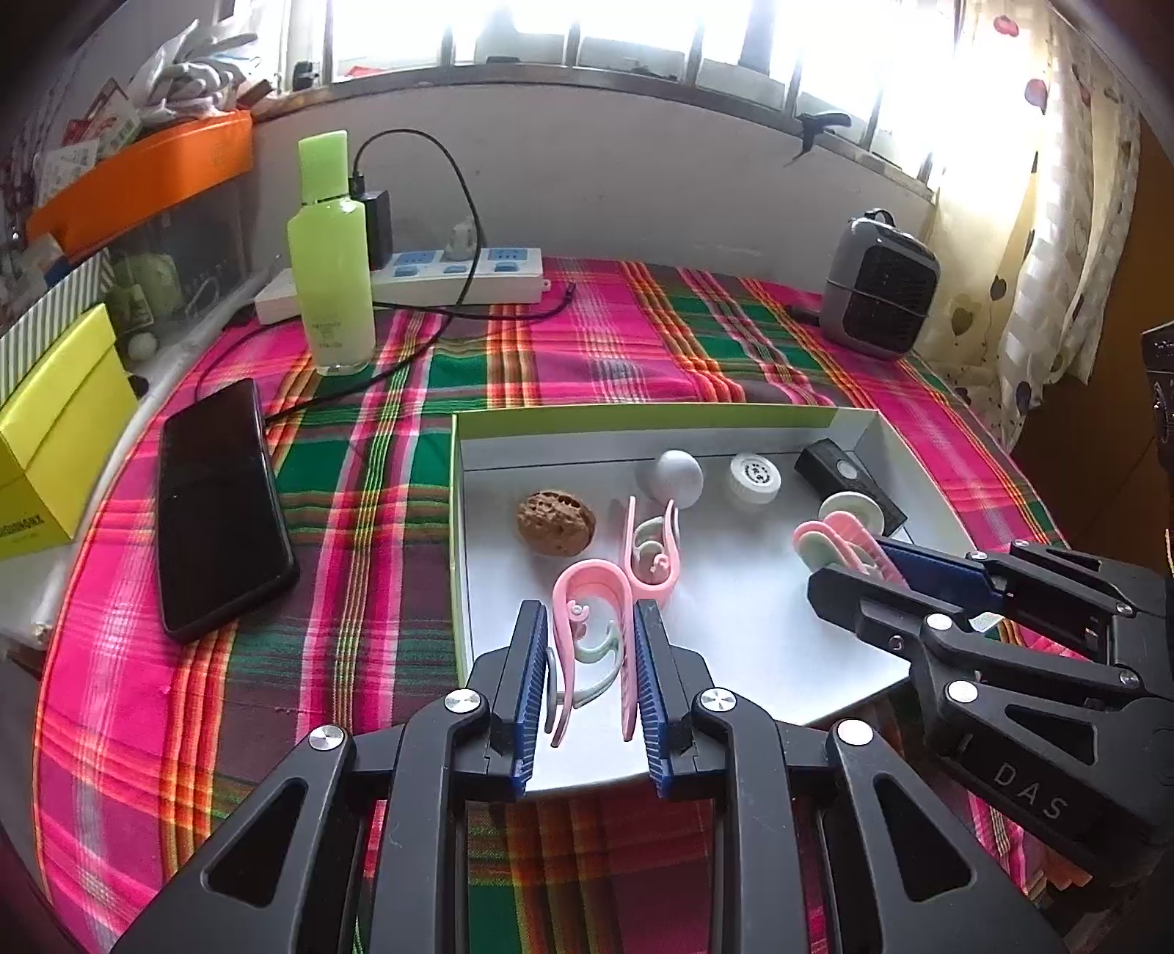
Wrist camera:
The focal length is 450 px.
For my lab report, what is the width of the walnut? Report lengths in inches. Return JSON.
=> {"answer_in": 1.2}
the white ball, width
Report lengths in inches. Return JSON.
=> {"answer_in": 1.0}
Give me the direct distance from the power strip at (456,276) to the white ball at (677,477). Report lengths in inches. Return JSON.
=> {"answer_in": 9.7}
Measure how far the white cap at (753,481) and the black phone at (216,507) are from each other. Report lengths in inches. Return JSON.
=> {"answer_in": 10.0}
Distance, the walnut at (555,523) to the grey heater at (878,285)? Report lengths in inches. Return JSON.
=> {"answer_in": 14.8}
